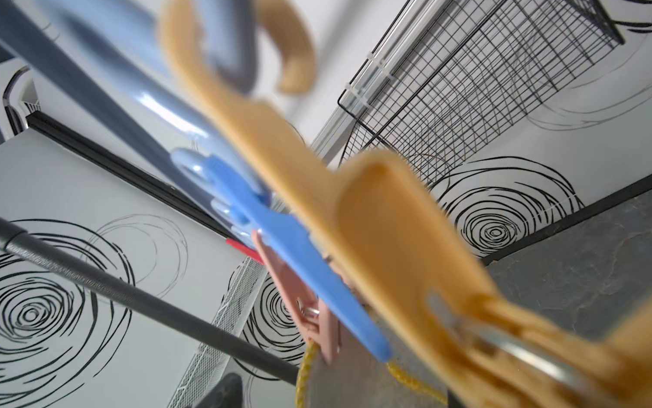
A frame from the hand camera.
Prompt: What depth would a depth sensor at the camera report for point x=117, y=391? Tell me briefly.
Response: The camera is 0.543 m from point x=117, y=391.

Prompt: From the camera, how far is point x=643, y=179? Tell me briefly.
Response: The camera is 0.405 m from point x=643, y=179.

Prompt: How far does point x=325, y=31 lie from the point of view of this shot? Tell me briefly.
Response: 0.419 m from the camera.

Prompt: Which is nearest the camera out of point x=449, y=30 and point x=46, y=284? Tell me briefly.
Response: The nearer one is point x=449, y=30.

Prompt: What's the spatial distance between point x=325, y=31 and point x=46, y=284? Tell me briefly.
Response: It comes to 0.655 m.

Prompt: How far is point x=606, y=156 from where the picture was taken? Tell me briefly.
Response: 0.416 m from the camera.

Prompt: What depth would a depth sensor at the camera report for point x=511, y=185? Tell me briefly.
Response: It's roughly 0.498 m from the lens.

